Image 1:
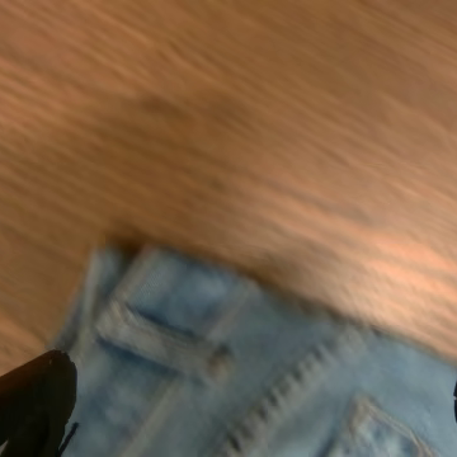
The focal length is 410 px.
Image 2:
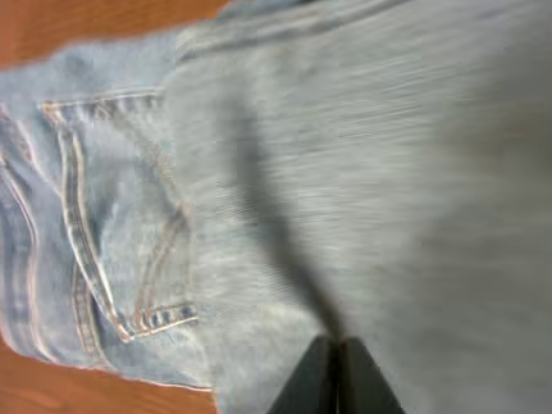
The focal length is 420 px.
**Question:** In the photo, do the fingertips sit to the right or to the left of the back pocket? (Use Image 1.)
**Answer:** left

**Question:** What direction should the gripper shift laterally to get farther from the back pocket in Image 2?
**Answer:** right

